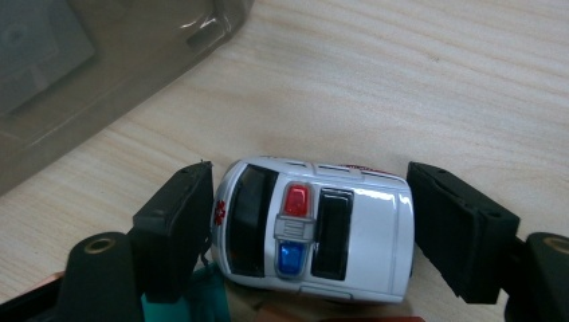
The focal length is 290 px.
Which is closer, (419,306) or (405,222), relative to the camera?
(405,222)

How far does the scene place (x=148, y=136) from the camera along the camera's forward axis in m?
0.120

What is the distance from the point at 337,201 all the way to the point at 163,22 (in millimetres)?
113

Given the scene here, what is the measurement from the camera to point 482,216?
0.207ft

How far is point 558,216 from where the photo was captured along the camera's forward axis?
0.331 ft

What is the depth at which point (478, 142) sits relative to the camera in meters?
0.108

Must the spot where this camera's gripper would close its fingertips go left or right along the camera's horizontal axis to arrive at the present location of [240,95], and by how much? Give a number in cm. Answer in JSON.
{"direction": "left", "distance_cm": 2.7}

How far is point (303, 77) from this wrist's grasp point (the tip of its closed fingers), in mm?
41

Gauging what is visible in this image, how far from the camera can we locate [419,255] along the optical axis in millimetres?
95

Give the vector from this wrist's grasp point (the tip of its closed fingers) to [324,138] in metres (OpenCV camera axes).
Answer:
(0.007, -0.015, 0.001)

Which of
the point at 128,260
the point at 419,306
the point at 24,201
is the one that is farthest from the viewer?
the point at 24,201

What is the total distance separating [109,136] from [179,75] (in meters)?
0.039

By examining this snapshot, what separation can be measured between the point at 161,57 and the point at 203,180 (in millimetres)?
70

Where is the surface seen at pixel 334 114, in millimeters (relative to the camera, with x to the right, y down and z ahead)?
(20, -18, 115)

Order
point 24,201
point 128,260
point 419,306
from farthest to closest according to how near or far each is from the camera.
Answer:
1. point 24,201
2. point 419,306
3. point 128,260

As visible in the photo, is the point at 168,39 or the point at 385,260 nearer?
the point at 385,260

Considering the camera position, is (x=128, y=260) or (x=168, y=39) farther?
(x=168, y=39)

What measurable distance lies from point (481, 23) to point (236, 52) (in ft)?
0.328

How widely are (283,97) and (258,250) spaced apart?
67 mm

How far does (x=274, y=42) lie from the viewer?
123 millimetres

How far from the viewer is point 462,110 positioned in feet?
0.363

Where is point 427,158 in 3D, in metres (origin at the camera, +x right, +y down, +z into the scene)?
(0.054, -0.001, 0.109)

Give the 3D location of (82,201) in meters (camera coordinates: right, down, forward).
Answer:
(-0.082, 0.017, 0.118)

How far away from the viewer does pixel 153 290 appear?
6.5 cm

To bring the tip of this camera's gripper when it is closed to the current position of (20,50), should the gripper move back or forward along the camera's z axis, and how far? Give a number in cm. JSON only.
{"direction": "forward", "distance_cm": 1.8}

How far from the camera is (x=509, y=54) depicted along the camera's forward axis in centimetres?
11.3
